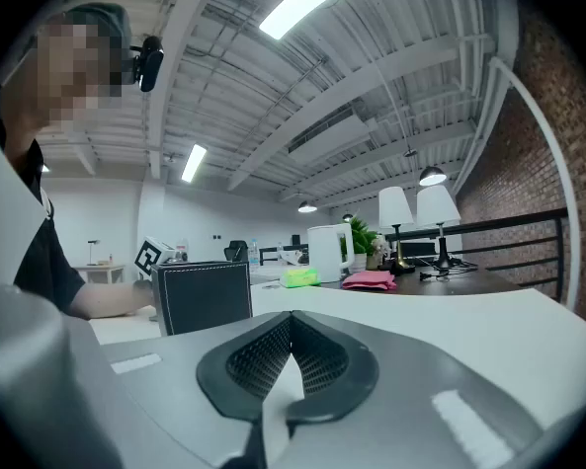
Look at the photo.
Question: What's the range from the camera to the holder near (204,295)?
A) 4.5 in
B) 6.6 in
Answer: A

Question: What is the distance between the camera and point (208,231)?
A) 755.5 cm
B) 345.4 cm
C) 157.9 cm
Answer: B

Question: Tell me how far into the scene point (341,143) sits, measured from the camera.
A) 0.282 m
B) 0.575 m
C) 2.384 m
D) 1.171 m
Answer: C

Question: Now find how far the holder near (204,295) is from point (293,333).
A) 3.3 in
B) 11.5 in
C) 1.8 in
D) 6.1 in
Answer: A

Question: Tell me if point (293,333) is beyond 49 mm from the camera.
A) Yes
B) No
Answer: A

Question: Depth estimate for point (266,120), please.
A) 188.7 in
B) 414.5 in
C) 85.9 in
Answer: C

